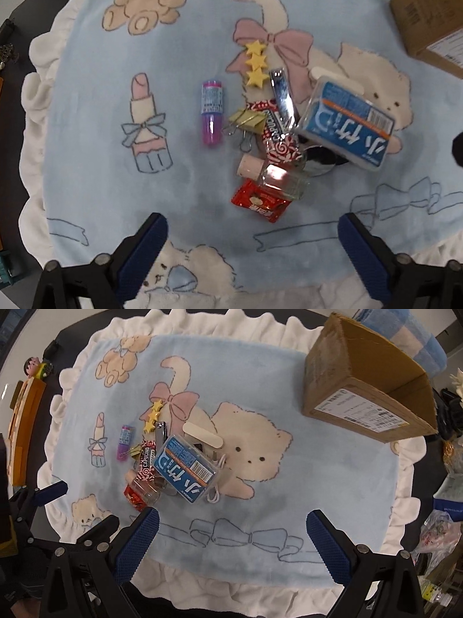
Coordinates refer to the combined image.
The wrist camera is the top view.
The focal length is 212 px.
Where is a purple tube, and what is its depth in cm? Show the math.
Position in the image: (210, 114)
Edges: (211, 80), (211, 147)
Size in pixels = 147 − 80 = 67 px
Actual size ≈ 5.4 cm
Distance from the camera = focal length × actual size / size in pixels = 212 × 5.4 / 67 = 17.1 cm
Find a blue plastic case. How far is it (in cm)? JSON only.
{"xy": [350, 124], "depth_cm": 14.5}
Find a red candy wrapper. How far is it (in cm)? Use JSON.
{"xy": [260, 203], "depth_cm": 15.7}
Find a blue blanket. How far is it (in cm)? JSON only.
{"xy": [93, 167], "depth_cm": 15.3}
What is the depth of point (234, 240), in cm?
16.6
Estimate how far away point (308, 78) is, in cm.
18.3
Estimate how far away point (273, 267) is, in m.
0.167
